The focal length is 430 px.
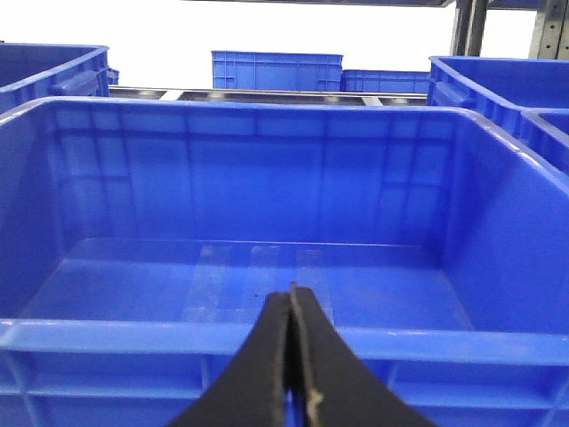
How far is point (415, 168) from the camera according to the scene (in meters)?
0.438

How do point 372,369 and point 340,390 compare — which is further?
point 372,369

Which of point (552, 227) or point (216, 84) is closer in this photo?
point (552, 227)

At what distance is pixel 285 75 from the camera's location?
1.184 meters

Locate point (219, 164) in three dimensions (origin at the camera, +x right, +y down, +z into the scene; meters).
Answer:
(-0.070, -0.041, 0.441)

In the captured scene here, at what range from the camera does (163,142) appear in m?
0.433

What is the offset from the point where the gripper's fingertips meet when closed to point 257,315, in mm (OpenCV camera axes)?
(-27, 64, 259)

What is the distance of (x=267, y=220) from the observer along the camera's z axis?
1.538 ft

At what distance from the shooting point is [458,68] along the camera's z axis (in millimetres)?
672

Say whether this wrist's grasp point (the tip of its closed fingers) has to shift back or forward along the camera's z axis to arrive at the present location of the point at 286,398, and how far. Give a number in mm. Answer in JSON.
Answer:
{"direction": "back", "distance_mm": 38}

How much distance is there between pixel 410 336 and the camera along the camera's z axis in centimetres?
16.2

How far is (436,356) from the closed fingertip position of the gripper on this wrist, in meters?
0.071

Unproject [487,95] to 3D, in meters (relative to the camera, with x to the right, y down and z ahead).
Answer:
(0.216, -0.118, 0.476)

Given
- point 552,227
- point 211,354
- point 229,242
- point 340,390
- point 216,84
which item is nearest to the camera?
point 340,390

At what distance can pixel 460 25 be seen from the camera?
1355 mm

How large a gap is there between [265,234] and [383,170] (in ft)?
0.471

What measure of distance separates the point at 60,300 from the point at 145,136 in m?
0.169

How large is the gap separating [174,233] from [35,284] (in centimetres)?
13.8

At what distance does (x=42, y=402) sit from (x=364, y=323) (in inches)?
9.86

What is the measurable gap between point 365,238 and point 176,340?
0.343 metres

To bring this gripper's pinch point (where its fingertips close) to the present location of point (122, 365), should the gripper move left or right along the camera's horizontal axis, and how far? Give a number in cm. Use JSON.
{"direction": "left", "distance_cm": 6.6}

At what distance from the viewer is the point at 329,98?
3.108 feet

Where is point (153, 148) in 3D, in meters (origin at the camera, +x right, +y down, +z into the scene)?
(-0.135, -0.056, 0.437)

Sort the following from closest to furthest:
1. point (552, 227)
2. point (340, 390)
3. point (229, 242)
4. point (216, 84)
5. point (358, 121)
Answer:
point (340, 390) → point (552, 227) → point (358, 121) → point (229, 242) → point (216, 84)

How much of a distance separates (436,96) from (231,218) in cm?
35.7

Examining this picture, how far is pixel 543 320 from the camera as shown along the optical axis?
284 mm
